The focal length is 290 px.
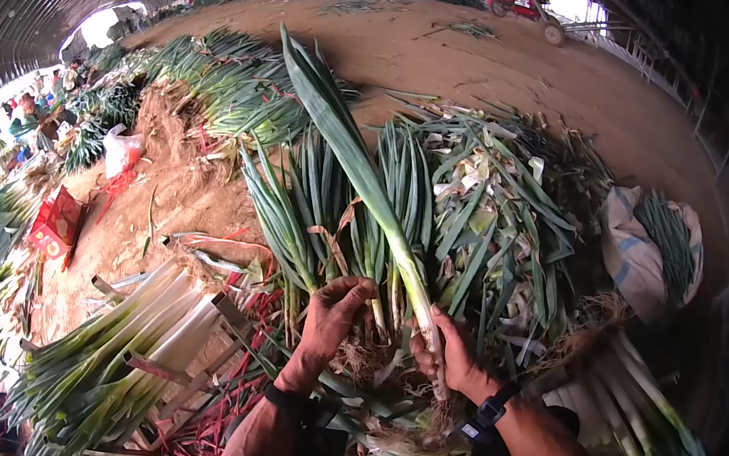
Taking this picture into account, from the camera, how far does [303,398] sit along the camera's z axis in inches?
12.74

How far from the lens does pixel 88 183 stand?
1446 millimetres

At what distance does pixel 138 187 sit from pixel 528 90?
9.651 ft

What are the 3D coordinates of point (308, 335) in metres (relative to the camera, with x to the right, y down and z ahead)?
(-0.069, 0.139, 0.354)

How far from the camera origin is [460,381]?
1.186ft

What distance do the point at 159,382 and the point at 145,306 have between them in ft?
0.682

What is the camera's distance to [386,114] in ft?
5.297

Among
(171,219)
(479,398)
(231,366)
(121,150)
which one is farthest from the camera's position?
(121,150)

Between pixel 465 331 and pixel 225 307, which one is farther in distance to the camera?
pixel 465 331

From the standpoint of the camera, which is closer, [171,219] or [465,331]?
[465,331]

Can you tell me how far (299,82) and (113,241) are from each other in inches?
55.04

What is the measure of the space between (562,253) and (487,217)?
0.287 meters

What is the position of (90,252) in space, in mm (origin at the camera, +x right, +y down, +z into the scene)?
(-1469, 137, 1062)

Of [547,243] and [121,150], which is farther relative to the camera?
[121,150]

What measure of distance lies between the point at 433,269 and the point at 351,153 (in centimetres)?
54.1

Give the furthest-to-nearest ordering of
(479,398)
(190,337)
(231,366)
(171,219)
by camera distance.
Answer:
1. (171,219)
2. (231,366)
3. (190,337)
4. (479,398)

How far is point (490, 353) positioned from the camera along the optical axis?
793 mm

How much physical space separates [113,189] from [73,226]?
1.255 ft

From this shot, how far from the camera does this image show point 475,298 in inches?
32.76

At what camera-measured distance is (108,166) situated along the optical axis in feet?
4.543

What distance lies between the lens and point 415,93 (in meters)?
1.788

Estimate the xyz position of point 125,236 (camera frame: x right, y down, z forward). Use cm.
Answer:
(-122.9, 4.3, 114.6)

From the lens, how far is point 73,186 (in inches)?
55.38
